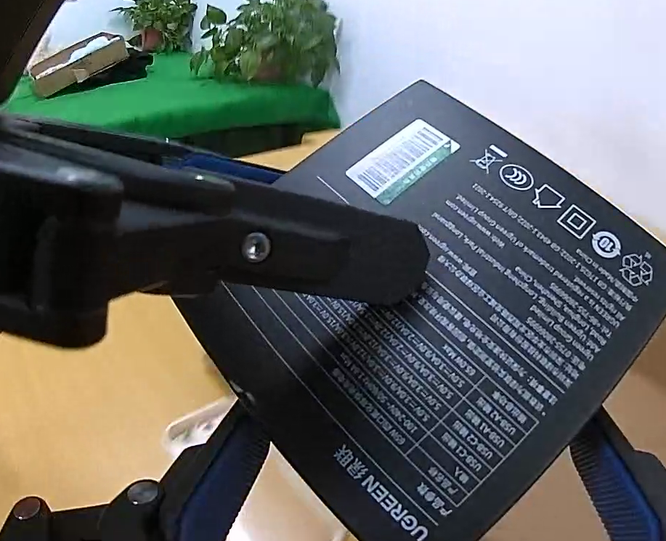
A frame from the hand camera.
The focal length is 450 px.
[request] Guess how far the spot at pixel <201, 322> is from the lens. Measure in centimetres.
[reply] About 11.2 cm from the camera.
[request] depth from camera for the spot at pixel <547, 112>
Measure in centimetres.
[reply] The camera is 90.2 cm from the spot at pixel <547, 112>.
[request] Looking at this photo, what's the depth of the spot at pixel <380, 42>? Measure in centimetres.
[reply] Roughly 118.8 cm from the viewpoint.
